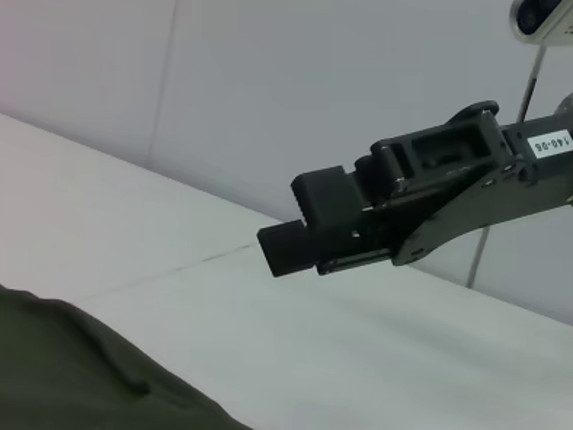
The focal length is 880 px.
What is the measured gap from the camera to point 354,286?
2.518 feet

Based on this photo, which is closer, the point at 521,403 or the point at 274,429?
the point at 274,429

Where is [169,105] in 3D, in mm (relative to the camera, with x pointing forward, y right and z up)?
(966, -126, 118)

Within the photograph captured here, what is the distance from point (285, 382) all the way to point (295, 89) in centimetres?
41.1

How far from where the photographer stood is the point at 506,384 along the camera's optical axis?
0.64m

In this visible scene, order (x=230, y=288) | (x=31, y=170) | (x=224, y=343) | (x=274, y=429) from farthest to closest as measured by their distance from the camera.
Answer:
(x=31, y=170) → (x=230, y=288) → (x=224, y=343) → (x=274, y=429)

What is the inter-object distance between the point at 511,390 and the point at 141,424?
0.29 meters

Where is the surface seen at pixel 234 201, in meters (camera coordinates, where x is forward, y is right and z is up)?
(0.948, -0.055, 0.015)

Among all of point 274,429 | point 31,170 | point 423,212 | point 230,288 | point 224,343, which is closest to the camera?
point 423,212

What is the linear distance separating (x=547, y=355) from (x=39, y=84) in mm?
644

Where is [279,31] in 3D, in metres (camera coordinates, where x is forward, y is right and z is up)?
(0.890, -0.006, 0.182)

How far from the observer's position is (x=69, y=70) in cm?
101.3

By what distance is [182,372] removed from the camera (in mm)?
538

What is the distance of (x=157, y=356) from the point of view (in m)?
0.55

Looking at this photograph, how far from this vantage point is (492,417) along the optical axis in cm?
57.6

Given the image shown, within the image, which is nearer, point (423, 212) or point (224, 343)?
point (423, 212)

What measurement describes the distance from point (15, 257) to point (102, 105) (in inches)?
15.24

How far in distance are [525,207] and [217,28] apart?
0.56 m

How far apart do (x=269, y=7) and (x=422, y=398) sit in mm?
464

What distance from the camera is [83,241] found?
2.350ft

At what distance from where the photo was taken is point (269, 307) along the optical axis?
2.213 feet

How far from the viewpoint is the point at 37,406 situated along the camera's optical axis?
0.46 m

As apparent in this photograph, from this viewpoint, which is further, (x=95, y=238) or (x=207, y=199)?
(x=207, y=199)
